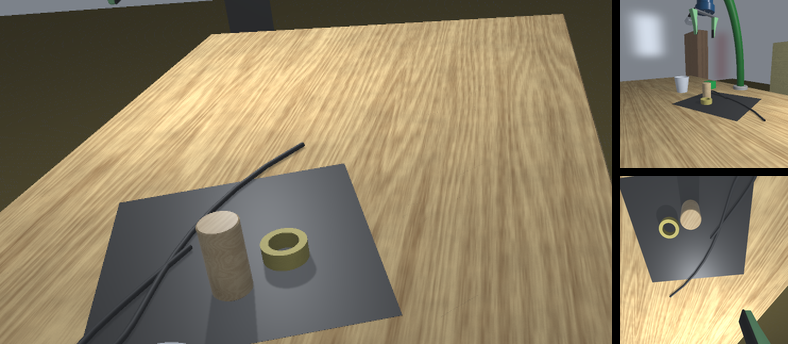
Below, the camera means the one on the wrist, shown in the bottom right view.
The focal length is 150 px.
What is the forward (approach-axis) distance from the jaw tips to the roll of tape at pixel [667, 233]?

~276 mm

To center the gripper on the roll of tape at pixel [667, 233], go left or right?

left

